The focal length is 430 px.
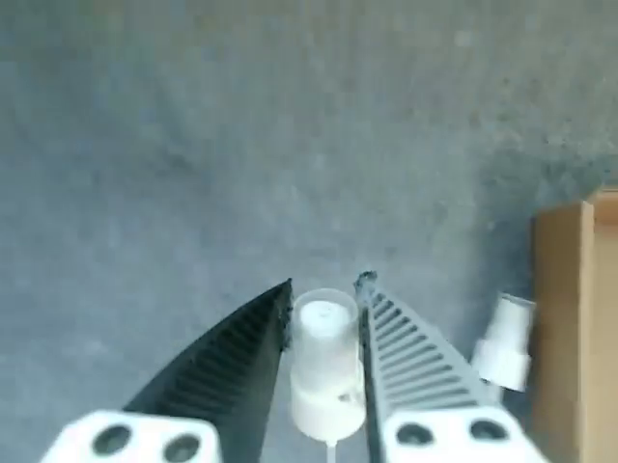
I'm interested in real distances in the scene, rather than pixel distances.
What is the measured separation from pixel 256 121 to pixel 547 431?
0.676 ft

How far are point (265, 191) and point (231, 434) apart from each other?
154 mm

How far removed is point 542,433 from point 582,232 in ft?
0.326

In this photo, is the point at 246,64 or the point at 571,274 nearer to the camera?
the point at 571,274

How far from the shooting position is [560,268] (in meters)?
0.200

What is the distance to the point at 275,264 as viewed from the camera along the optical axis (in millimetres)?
221

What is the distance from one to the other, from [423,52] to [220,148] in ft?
0.381

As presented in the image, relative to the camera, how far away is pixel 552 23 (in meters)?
0.230

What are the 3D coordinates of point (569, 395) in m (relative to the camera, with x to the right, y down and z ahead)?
(0.112, 0.071, 0.188)

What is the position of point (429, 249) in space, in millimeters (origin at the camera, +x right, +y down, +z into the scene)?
(62, 9, 223)

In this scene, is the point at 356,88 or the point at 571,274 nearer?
the point at 571,274

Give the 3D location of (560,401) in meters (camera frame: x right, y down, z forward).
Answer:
(0.112, 0.076, 0.195)

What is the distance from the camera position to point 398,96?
0.743ft

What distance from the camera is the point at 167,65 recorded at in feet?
0.735

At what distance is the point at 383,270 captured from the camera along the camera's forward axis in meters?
0.222

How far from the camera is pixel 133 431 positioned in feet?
0.240

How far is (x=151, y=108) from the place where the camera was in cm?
22.3

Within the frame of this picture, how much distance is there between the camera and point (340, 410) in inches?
5.00

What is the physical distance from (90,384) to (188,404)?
162 mm

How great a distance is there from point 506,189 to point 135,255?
7.56 inches
